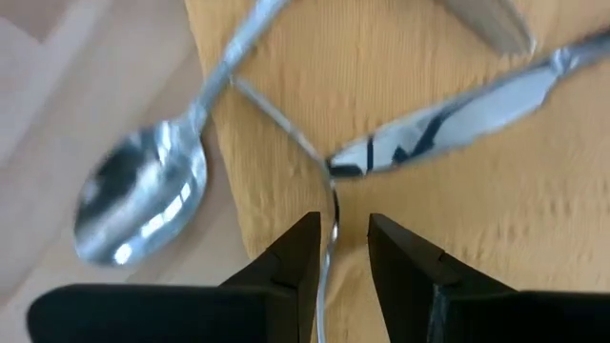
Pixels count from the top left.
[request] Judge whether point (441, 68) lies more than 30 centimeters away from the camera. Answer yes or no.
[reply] no
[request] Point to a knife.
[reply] (448, 120)
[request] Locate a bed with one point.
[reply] no bed visible
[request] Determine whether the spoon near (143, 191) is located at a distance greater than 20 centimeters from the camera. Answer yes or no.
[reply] no
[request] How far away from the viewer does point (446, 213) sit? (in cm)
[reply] 13.4 centimeters
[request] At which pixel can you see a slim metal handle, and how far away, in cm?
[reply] (332, 233), 13.1 centimeters
